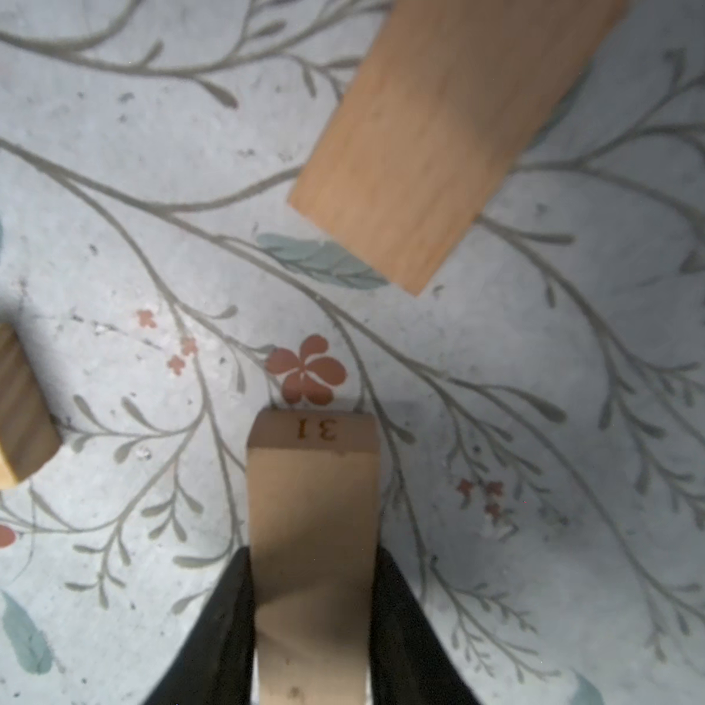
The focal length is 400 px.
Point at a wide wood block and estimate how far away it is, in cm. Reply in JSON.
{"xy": [312, 451], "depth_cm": 7.3}
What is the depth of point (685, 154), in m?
0.065
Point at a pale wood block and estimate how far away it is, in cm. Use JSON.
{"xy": [469, 69], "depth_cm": 5.1}
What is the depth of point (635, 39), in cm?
6.1
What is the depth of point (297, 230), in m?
0.074
